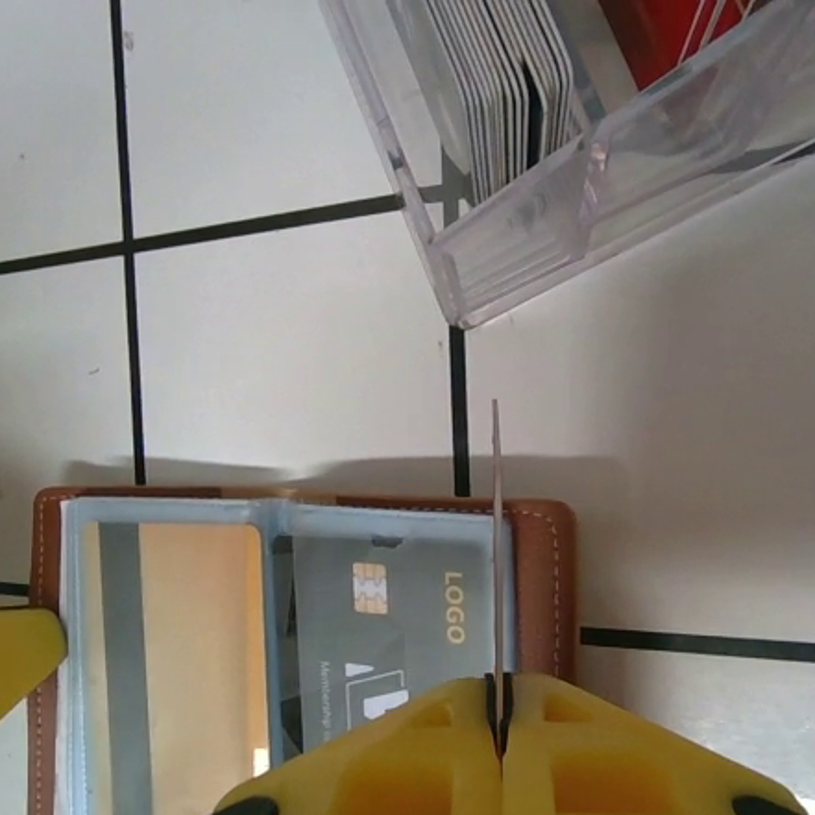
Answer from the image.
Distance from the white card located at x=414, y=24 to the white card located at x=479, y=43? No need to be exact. approximately 2 cm
